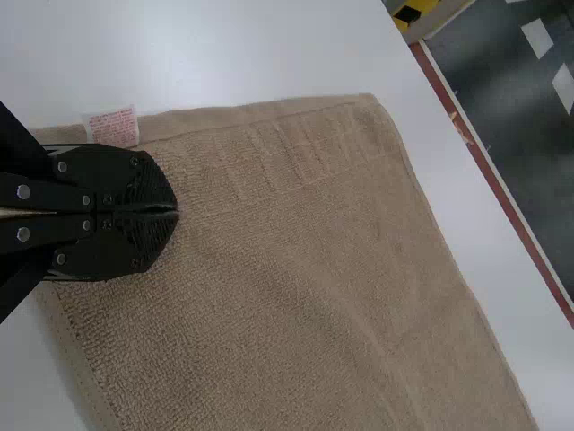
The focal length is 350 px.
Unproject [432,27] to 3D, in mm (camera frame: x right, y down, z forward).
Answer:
(961, -1213, 2292)

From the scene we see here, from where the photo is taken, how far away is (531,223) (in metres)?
2.592

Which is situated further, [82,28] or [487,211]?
[487,211]

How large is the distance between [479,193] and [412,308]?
19.7cm

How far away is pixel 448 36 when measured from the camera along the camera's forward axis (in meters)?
2.754

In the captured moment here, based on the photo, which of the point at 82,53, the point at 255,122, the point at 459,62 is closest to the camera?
the point at 82,53

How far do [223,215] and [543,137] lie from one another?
4.040 m

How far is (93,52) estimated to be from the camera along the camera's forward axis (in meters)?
0.195

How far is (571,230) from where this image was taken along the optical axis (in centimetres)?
305.2

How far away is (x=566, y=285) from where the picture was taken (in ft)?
8.616

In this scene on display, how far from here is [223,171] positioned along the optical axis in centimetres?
21.8

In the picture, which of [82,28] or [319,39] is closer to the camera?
[82,28]

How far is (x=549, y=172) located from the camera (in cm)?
314.2

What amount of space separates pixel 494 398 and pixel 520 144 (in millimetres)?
3263

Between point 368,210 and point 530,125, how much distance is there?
3729 mm

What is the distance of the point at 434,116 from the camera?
0.395 meters

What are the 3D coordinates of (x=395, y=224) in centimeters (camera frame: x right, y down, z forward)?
(9.4, 1.0, 30.2)

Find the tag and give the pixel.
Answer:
(113, 128)
